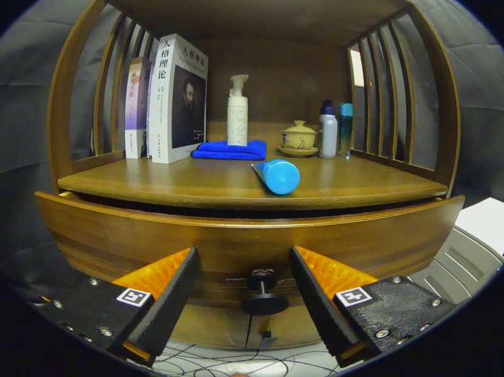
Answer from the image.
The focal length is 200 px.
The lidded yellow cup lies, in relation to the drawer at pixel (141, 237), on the right side of it in the image.
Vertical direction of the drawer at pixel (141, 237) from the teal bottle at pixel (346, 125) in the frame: down
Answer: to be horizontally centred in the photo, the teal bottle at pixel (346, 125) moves left.
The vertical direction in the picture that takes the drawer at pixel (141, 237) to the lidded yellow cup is up.
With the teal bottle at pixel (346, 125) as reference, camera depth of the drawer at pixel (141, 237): closer.
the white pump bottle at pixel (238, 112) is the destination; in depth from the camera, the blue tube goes farther
